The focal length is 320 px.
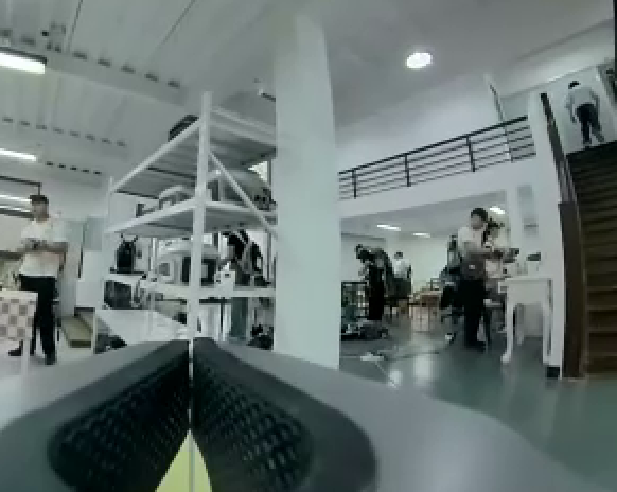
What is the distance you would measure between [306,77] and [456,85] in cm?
613.2

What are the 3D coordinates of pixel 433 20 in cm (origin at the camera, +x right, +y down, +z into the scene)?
(228.1, -344.4, 456.5)

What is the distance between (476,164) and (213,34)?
5.729 meters

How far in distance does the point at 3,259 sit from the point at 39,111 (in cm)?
253.2

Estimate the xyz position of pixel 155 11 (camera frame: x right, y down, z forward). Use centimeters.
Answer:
(-94.7, -160.0, 162.8)

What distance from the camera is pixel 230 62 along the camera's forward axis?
2347 mm

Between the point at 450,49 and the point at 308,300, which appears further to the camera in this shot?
the point at 450,49

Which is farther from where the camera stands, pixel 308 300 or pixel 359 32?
pixel 359 32

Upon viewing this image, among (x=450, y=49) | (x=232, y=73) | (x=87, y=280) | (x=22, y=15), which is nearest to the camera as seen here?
(x=22, y=15)

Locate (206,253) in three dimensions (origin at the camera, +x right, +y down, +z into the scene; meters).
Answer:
(-0.548, 0.052, 1.714)

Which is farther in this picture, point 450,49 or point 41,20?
point 450,49

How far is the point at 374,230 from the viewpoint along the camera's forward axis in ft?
22.913

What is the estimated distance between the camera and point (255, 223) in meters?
1.952

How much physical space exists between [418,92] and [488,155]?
2.061m

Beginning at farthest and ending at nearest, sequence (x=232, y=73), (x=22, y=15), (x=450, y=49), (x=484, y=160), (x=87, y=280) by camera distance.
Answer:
(x=484, y=160)
(x=450, y=49)
(x=87, y=280)
(x=232, y=73)
(x=22, y=15)

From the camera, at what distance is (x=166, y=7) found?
161.1 centimetres

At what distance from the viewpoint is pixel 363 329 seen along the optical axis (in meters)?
4.416

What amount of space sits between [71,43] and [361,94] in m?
5.961

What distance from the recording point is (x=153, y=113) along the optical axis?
3044 mm

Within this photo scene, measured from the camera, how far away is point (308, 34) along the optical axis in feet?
5.412

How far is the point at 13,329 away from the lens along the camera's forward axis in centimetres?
173.4

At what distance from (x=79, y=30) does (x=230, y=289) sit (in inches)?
86.54

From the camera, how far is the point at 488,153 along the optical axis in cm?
603.5
